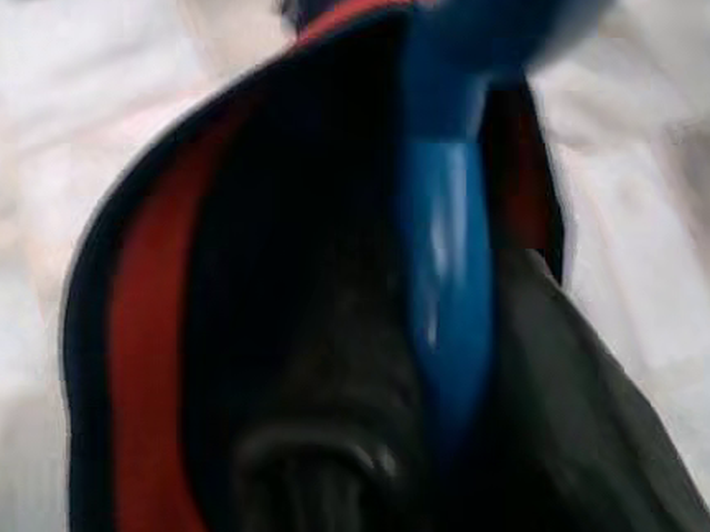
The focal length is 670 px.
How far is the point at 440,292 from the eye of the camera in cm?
6.5

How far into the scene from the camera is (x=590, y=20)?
6.7 cm

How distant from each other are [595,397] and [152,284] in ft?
0.25

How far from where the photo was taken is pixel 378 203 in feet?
0.25

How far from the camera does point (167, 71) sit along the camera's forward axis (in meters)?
0.93

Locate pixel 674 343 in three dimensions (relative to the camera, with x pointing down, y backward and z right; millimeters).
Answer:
(96, -859, 403)

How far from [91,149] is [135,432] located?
0.83 m

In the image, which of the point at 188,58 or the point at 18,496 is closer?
the point at 18,496

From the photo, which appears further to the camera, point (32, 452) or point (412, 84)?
point (32, 452)

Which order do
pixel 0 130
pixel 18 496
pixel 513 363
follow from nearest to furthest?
pixel 513 363
pixel 18 496
pixel 0 130

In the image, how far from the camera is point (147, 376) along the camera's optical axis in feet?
0.38

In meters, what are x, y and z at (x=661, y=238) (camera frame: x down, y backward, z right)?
(-0.039, -0.907, 0.413)

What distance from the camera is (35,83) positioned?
896mm

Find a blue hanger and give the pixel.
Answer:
(453,241)

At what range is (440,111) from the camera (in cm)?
6.7

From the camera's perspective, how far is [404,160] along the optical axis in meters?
0.07

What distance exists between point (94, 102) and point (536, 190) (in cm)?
90.3
